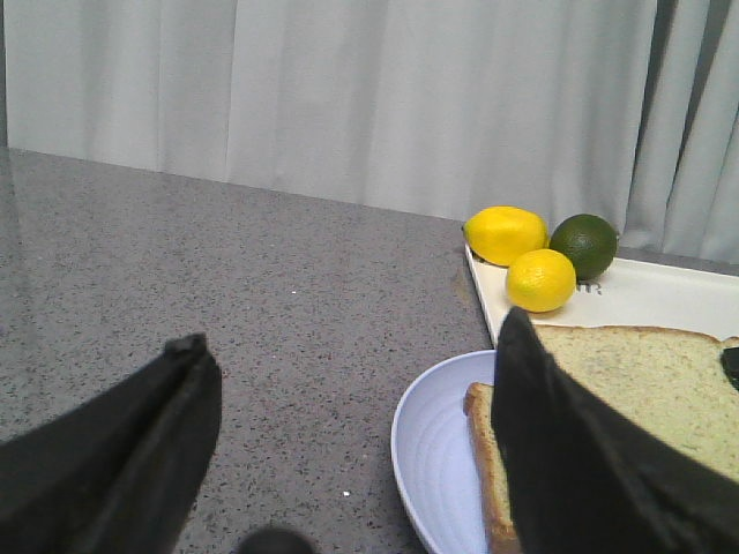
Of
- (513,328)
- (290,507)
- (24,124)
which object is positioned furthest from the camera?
(24,124)

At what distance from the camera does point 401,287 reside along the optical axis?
53.7 centimetres

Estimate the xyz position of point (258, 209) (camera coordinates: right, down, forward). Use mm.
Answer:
(-135, -50, 678)

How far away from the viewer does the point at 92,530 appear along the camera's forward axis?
0.226 feet

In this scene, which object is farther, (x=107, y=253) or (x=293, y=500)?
(x=107, y=253)

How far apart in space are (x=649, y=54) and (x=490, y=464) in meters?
0.550

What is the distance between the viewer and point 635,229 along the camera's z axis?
747mm

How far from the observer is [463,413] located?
1.191 ft

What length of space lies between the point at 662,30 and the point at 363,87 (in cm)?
34.8

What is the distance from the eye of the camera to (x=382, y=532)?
11.13 inches

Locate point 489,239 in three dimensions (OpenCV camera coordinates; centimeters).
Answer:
(12.5, -1.2, 59.8)

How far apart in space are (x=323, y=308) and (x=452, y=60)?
0.368 metres

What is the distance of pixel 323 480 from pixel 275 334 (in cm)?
14.7

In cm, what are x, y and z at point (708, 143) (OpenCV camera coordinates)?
(41.3, -13.2, 69.8)

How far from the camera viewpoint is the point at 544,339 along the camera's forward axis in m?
0.358

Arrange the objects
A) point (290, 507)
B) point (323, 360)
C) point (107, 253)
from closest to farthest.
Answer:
1. point (290, 507)
2. point (323, 360)
3. point (107, 253)

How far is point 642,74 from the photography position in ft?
2.155

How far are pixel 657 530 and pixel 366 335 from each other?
0.388 meters

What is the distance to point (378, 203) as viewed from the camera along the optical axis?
0.755 m

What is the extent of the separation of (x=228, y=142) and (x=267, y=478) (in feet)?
1.698

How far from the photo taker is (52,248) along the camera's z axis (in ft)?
1.673

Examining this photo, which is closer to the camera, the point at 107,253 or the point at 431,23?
the point at 107,253

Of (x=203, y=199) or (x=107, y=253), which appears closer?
(x=107, y=253)
